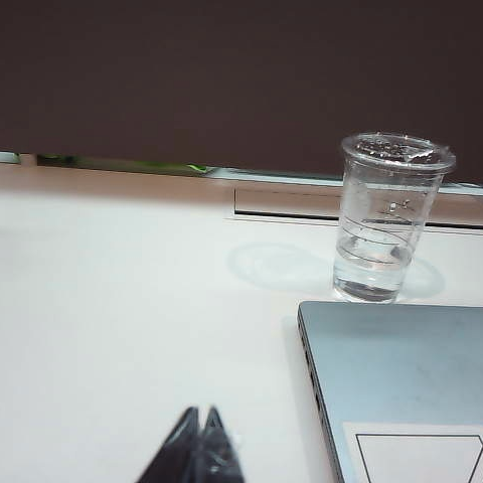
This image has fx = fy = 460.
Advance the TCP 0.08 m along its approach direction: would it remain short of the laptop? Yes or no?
yes
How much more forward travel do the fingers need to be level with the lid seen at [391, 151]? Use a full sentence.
To be level with the lid seen at [391, 151], the gripper must still advance 0.305 m.
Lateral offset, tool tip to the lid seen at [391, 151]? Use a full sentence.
Lining my fingers up with the lid seen at [391, 151] takes a sideways move of 0.126 m right.
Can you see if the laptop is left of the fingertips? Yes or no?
no
